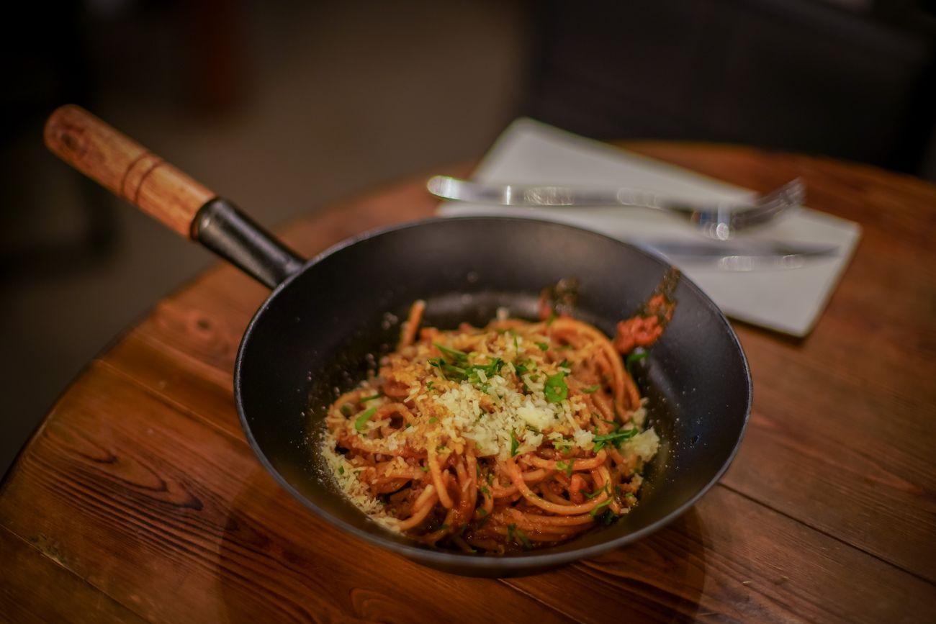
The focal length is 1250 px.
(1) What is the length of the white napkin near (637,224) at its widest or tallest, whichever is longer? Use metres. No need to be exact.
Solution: Estimated 0.21 m.
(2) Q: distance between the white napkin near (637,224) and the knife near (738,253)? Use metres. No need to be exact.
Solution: It's about 0.06 m.
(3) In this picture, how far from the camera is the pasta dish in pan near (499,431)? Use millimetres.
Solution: About 528 mm.
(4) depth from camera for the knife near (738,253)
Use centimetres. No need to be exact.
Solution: Depth: 70 cm.
